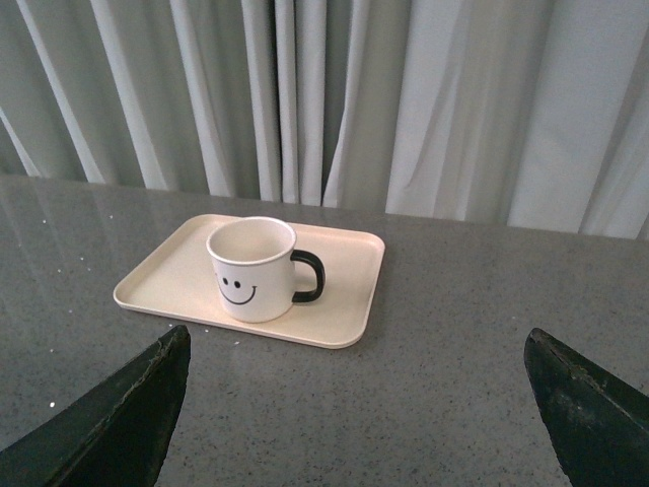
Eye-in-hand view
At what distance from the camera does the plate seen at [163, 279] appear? Approximately 523 millimetres.
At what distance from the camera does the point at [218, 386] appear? Approximately 379 millimetres.
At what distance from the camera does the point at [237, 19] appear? Approximately 579 millimetres.
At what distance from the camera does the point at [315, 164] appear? Approximately 652 millimetres.
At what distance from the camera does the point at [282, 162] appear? Approximately 691 millimetres.
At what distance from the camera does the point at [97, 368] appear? Approximately 400 millimetres.
